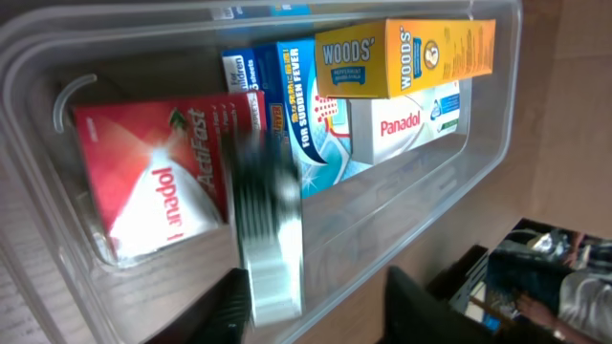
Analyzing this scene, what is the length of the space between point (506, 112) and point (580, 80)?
0.58 m

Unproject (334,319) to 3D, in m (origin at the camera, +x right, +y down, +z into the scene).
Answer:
(0.027, 0.152, 0.319)

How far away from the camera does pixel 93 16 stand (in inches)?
5.61

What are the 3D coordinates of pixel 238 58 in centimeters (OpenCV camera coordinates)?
(-4.2, -6.9, 18.8)

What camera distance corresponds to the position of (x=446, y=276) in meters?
0.50

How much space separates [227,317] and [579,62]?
85.5 centimetres

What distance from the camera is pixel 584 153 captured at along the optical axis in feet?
2.20

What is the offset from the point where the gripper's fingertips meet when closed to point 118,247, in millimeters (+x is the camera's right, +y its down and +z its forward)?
(-86, 0, 46)

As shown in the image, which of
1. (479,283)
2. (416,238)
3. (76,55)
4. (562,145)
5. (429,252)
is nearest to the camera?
(76,55)

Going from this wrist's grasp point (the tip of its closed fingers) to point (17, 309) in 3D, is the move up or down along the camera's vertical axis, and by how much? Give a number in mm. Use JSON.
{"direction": "down", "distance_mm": 31}

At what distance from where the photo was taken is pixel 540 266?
168.4 centimetres

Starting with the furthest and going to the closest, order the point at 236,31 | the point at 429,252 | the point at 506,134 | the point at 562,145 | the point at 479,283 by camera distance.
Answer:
the point at 562,145, the point at 479,283, the point at 429,252, the point at 506,134, the point at 236,31

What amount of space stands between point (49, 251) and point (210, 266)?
0.09 metres

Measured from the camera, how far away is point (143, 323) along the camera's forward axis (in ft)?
0.61

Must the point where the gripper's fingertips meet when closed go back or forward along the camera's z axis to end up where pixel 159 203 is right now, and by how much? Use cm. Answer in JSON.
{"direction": "forward", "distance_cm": 5.1}

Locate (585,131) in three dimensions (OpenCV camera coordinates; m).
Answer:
(0.597, -0.089, 0.662)

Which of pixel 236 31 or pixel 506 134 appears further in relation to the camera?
pixel 506 134

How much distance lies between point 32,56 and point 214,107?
7.8 centimetres

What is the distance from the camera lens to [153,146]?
0.14 m

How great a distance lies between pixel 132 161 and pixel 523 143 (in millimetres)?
731

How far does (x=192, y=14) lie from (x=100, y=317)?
0.577 feet

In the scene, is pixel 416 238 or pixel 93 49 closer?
pixel 93 49

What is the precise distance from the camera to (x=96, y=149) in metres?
0.13

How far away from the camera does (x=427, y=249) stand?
439 mm

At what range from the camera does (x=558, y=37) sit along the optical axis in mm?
653

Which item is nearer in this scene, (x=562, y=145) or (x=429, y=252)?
(x=429, y=252)

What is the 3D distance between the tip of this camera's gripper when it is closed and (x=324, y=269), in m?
0.20
